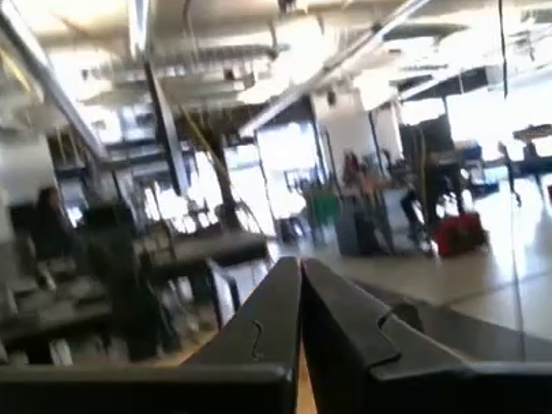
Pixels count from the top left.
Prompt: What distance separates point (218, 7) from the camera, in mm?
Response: 3861mm

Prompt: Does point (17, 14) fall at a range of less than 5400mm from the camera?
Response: yes

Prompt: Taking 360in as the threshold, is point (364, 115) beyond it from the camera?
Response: no

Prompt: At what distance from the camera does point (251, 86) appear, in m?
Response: 5.033m

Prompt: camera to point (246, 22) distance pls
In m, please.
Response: 4.190m

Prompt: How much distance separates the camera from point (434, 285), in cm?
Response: 355.0cm

